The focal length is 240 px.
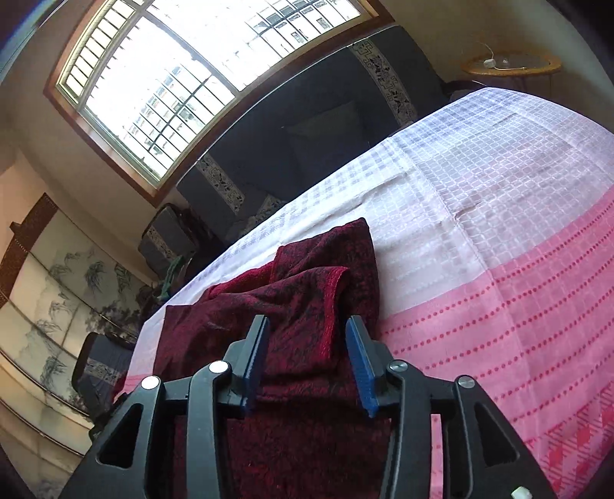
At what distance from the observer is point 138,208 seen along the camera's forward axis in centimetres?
147.0

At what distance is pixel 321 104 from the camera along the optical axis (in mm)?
859

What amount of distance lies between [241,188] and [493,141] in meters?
1.198

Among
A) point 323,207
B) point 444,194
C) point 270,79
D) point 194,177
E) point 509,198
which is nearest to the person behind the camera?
point 509,198

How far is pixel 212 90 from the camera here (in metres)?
1.114

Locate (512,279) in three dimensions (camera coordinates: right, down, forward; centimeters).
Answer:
(15.6, 1.3, 13.4)

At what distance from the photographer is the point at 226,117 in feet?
3.619

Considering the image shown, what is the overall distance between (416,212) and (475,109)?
270mm

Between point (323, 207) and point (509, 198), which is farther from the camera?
point (323, 207)

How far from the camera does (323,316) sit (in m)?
0.186

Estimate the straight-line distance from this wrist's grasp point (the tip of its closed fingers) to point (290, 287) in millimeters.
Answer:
100

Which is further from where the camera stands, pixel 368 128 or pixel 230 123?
pixel 230 123

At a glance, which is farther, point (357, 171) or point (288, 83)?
point (288, 83)

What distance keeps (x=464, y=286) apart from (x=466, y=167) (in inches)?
6.39

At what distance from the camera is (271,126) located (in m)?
0.972

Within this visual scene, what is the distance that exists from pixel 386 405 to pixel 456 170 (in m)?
0.278

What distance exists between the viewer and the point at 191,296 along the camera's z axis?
0.534m

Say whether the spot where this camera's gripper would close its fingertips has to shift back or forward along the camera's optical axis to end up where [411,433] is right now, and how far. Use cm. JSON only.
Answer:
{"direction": "back", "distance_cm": 8.2}

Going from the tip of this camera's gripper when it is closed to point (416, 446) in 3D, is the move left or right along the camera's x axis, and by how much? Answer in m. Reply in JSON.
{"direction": "right", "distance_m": 0.026}

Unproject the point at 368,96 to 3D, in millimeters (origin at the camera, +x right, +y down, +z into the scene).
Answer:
(248, -689, 796)

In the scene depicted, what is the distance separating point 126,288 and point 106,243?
0.444 metres

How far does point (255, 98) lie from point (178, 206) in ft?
3.021

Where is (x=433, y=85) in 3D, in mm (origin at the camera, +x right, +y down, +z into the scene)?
(522, -743, 697)

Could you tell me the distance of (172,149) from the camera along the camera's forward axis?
1402 mm

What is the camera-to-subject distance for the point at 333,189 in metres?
0.395

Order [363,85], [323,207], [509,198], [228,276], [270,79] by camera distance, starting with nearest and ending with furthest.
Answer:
1. [509,198]
2. [323,207]
3. [228,276]
4. [363,85]
5. [270,79]

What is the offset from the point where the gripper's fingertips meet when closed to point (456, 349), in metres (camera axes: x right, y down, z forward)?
(0.104, 0.026, 0.010)
